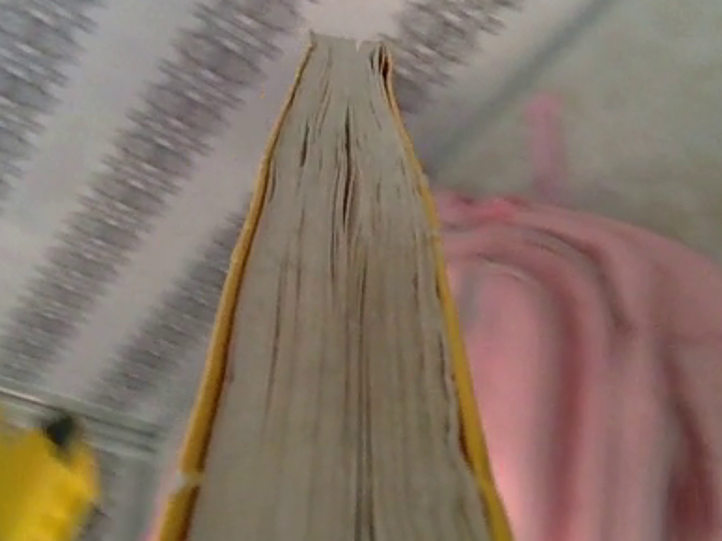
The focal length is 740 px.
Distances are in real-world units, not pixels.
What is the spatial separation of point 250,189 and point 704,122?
40.6 centimetres

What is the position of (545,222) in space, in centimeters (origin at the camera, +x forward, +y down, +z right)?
(41.1, -2.6, 10.1)

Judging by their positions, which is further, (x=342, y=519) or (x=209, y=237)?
(x=209, y=237)

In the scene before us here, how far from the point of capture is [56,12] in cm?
55.8

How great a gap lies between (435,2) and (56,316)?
54.8 centimetres

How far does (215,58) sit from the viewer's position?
59.7 cm

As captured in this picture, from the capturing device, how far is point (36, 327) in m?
0.842

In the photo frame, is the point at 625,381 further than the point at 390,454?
Yes

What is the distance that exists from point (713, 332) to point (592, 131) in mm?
211

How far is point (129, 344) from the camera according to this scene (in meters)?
0.874

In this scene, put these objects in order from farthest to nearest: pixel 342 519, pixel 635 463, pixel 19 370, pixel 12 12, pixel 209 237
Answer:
pixel 19 370 → pixel 209 237 → pixel 12 12 → pixel 635 463 → pixel 342 519

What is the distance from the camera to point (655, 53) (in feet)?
1.603

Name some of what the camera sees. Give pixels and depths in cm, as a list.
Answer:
- yellow book (344, 390): 7.5 cm
- student bag (605, 372): 33.4 cm

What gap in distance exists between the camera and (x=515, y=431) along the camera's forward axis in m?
0.333

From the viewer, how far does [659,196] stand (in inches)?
17.40

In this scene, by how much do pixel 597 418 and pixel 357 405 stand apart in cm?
27.7

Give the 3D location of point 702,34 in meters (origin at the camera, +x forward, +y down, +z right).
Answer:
(0.462, -0.145, 0.210)

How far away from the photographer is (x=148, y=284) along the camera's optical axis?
79.7 cm
